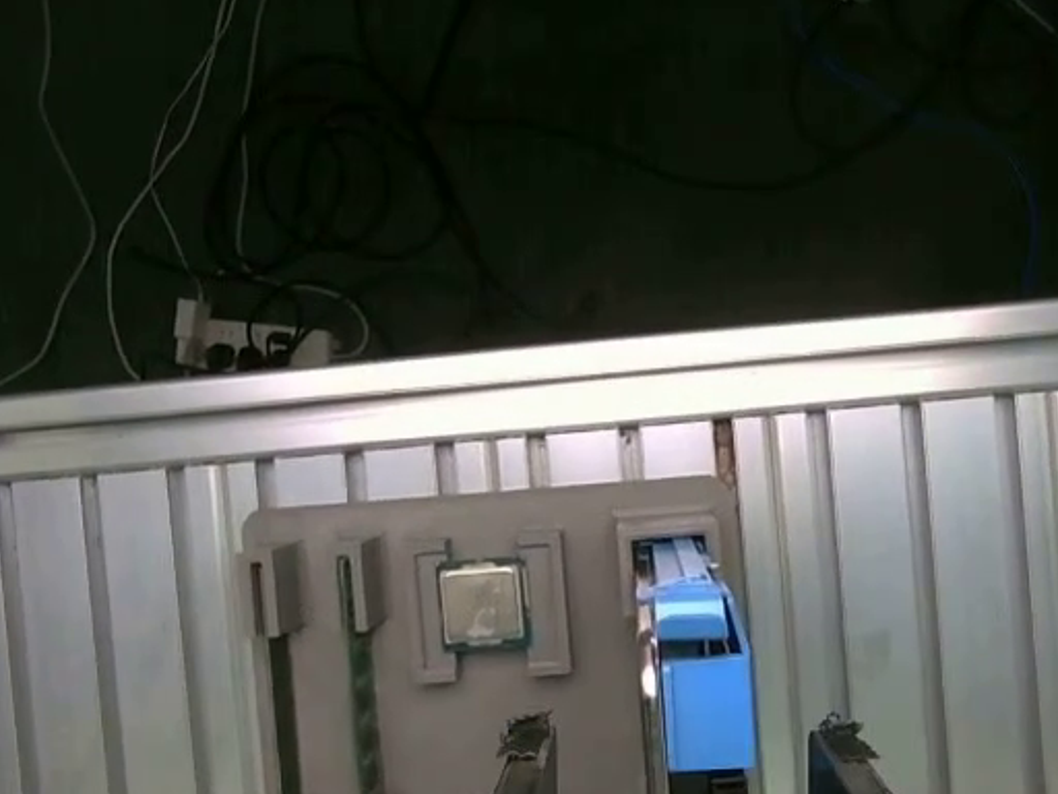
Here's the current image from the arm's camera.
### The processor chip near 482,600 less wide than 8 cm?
Yes.

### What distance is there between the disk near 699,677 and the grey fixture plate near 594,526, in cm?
15.5 cm.

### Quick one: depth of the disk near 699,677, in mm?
190 mm.

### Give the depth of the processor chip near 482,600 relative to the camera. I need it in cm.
33.0 cm.

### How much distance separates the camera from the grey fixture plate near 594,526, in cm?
34.1 cm.

